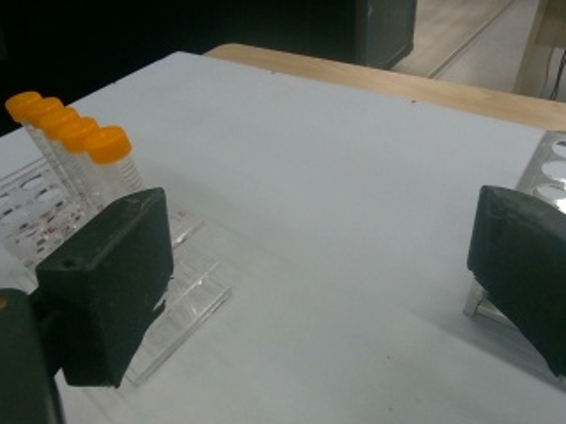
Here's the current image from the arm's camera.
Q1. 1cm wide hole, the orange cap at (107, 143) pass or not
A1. No.

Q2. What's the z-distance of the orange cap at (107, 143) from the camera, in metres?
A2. Approximately 0.190m.

